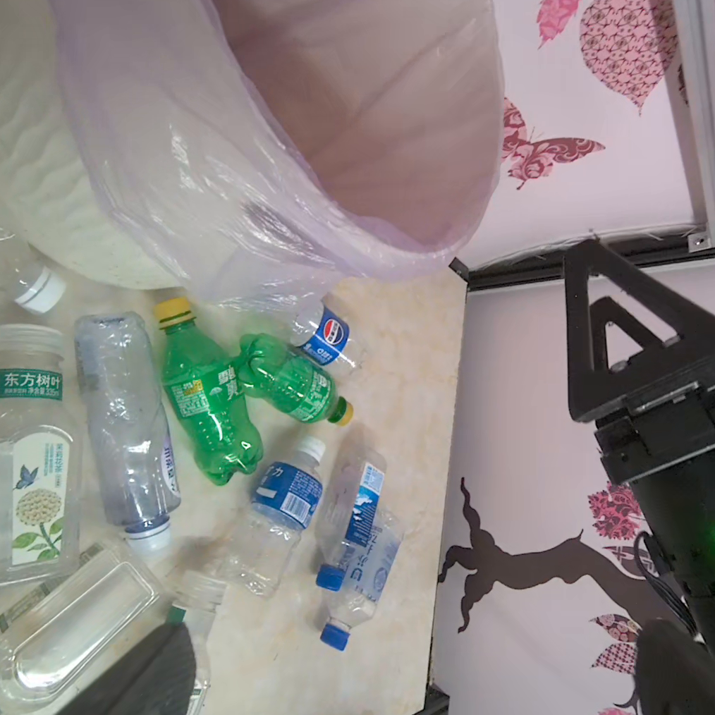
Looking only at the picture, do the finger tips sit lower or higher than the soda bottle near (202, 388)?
lower

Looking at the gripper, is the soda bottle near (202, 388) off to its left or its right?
left

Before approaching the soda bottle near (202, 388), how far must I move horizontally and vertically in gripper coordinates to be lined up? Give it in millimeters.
176 millimeters left and 101 millimeters down

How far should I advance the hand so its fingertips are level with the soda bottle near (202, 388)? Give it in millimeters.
305 millimeters

